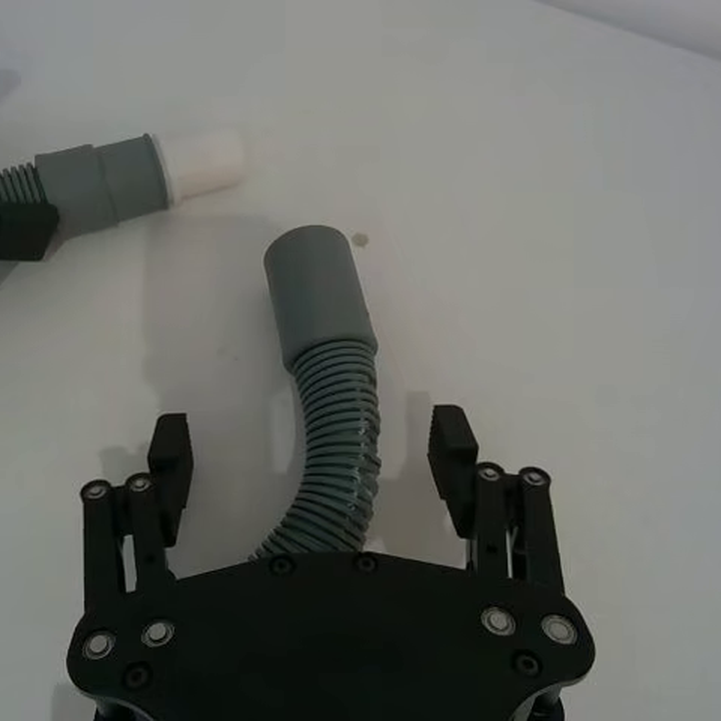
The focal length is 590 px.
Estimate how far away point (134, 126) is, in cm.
18.6
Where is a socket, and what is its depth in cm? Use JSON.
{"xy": [314, 271], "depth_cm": 14.4}
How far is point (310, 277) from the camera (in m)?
0.143
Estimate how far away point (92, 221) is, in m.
0.166
